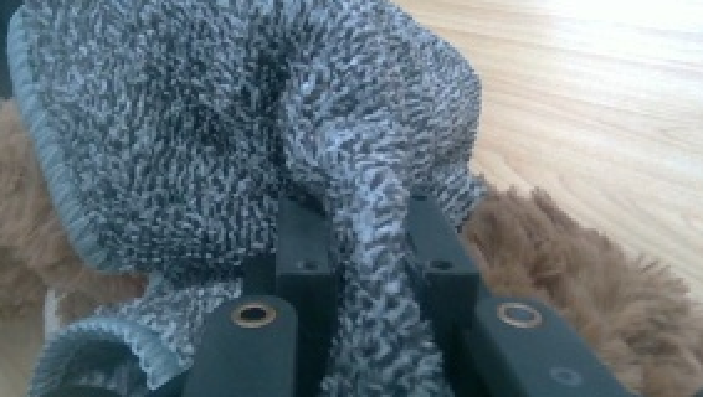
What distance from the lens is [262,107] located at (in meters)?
0.10

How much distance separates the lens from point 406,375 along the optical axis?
0.07m

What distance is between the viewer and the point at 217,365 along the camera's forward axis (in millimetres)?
61

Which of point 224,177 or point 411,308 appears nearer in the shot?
point 411,308

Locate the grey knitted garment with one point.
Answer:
(242,98)

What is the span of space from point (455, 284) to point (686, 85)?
0.911ft

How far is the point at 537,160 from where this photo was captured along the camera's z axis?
0.28 m

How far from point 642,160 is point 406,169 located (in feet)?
0.70

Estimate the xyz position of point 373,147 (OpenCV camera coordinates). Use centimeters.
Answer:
(0.3, -0.8, 9.0)

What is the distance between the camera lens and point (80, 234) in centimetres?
9.9

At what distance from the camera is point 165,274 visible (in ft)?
0.33

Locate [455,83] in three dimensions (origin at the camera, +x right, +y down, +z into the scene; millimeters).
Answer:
(24, -27, 126)

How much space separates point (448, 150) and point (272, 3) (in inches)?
1.98

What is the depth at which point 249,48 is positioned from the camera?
95mm

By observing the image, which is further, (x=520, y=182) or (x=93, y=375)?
(x=520, y=182)

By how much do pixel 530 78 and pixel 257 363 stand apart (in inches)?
12.07

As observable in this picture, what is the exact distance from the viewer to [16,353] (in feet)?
0.87

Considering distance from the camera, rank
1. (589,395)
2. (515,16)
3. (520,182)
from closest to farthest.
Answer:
(589,395), (520,182), (515,16)
